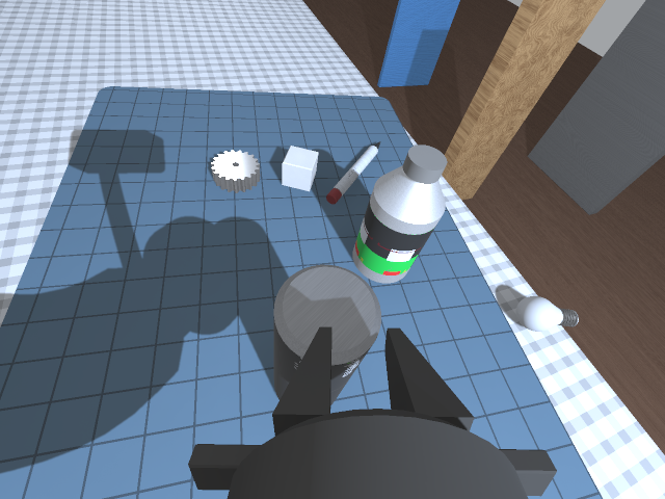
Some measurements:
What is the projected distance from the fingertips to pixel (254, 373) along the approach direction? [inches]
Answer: Ignoring sideways offset, pixel (254, 373) is ahead of the fingertips along the approach axis by 3.1 in.
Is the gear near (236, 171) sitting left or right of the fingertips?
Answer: Horizontally, the gear near (236, 171) is offset from the gripper to the left.
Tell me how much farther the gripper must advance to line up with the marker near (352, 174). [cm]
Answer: Along where the gripper points, the separation between its tips and the marker near (352, 174) is 29.9 cm.
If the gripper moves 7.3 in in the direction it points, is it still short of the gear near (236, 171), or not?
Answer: Yes.
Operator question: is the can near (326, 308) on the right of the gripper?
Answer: No.
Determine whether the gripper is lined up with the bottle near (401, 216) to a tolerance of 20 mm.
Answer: No.
